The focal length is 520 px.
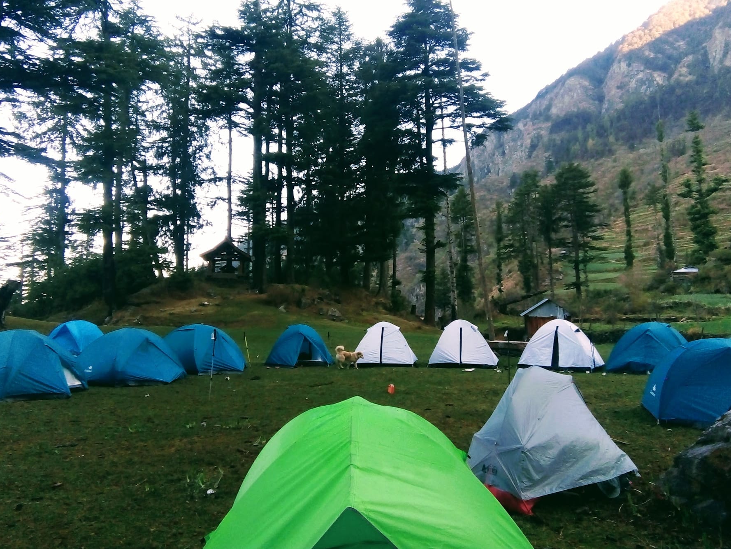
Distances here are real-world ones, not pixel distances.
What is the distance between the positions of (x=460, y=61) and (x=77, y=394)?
2491 centimetres

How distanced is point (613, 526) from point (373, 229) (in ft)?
98.2

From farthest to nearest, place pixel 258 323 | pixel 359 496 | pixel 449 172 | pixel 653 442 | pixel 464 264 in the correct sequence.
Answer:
pixel 464 264 → pixel 449 172 → pixel 258 323 → pixel 653 442 → pixel 359 496

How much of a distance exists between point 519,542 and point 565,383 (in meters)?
3.08

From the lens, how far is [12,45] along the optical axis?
1652cm

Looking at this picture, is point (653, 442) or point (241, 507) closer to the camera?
point (241, 507)

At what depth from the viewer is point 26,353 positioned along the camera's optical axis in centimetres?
1028

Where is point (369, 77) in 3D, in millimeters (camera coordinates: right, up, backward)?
(239, 13236, -35292)

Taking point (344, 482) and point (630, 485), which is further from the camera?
point (630, 485)

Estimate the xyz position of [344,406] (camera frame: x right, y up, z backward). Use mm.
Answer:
(-154, -961, -3812)

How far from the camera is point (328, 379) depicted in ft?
44.4

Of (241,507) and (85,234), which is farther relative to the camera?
(85,234)

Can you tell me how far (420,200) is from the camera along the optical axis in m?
29.2

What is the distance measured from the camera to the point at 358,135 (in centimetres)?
3619

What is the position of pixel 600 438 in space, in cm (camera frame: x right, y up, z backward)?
(242, -170, -546)

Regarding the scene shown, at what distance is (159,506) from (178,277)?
28237 millimetres

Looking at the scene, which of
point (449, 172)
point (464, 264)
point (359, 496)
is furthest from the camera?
point (464, 264)

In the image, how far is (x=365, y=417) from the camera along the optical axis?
3510mm

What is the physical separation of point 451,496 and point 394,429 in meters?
0.65

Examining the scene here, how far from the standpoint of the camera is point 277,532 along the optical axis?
2679 mm

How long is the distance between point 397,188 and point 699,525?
2681 cm

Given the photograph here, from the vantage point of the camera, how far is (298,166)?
105ft

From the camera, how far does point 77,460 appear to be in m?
6.73
